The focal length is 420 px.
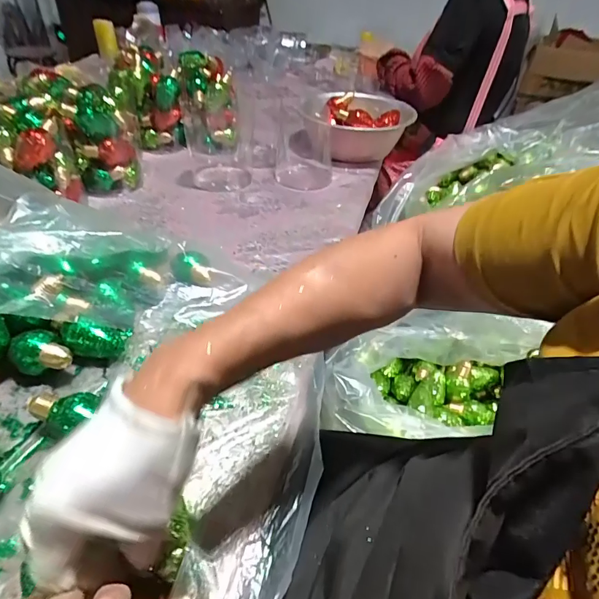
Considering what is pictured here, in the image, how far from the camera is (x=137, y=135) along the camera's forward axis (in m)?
0.980

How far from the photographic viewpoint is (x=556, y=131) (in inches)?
39.55

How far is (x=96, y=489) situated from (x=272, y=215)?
0.642 m

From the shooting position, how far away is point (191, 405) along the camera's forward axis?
0.214 metres

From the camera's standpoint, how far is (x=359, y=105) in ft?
3.526

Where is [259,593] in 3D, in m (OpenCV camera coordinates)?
(-0.032, 0.237, 0.336)

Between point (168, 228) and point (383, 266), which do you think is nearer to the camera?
point (383, 266)

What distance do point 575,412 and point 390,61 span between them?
117.5 cm

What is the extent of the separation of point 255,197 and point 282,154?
0.260 metres

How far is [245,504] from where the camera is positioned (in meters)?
0.387

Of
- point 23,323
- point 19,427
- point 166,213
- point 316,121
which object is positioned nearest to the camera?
point 19,427

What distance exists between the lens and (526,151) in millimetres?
1028

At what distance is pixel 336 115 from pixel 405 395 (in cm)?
61.3

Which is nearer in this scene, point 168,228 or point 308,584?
point 308,584

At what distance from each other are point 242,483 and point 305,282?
0.239 metres

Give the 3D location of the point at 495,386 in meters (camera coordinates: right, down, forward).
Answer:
(0.384, 0.171, 0.815)

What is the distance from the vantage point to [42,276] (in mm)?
465

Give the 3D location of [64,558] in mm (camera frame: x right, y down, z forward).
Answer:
(-116, 129, 207)

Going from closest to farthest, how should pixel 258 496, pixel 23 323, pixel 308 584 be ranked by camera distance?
1. pixel 308 584
2. pixel 258 496
3. pixel 23 323

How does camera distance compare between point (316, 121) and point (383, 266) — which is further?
point (316, 121)

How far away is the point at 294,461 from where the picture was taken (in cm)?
41.7

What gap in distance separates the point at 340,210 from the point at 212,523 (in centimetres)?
60.5

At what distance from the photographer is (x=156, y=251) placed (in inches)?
20.55
